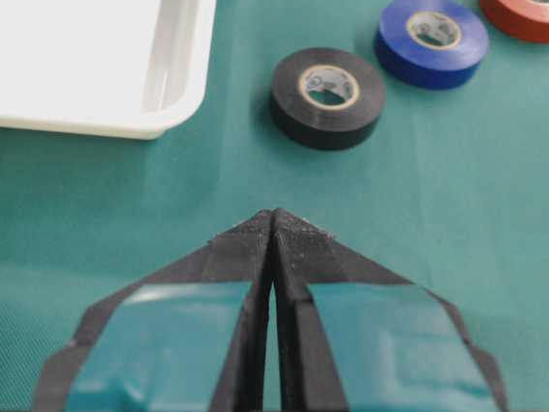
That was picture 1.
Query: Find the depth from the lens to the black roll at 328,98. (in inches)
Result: roughly 15.1 inches
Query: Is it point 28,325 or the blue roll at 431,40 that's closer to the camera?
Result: point 28,325
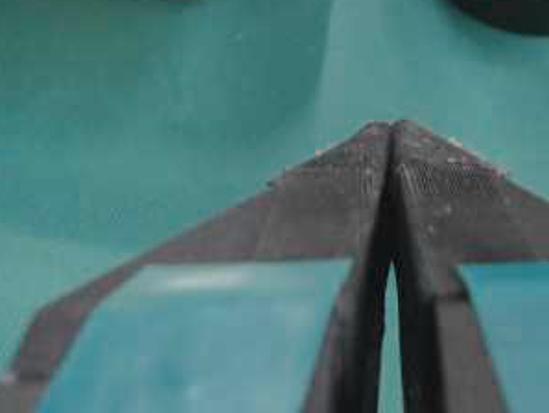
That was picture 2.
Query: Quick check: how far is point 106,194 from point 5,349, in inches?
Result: roughly 1.5 inches
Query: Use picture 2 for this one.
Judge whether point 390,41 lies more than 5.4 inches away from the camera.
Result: yes
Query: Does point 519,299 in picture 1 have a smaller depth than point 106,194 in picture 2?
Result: no
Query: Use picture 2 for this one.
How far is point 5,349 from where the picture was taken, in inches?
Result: roughly 9.2 inches
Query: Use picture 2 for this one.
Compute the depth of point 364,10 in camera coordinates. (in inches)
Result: roughly 11.2 inches
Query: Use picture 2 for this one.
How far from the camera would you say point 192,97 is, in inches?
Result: roughly 10.5 inches
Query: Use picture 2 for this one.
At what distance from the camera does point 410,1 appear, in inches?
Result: roughly 11.3 inches
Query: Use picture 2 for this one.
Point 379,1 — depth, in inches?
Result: roughly 11.3 inches
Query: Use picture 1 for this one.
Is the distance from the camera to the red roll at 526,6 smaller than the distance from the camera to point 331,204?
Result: no
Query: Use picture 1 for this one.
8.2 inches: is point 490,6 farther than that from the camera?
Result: yes
